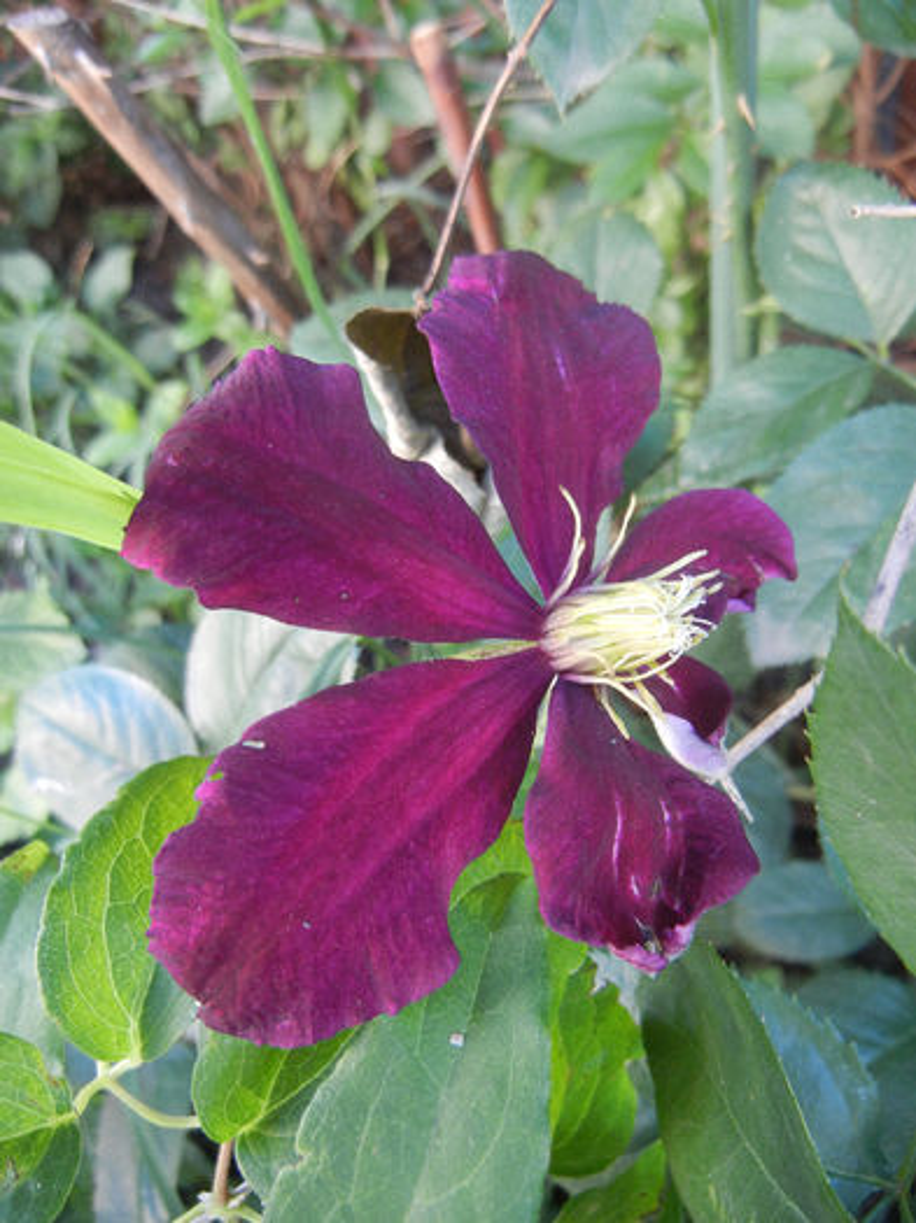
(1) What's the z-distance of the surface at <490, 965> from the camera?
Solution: approximately 22.2 centimetres
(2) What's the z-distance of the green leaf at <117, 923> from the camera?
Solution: approximately 23.2 centimetres
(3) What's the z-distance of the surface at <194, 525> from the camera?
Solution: approximately 21.6 centimetres
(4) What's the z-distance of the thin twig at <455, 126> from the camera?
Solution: approximately 38.3 centimetres
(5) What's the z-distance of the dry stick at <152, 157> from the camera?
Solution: approximately 35.7 centimetres
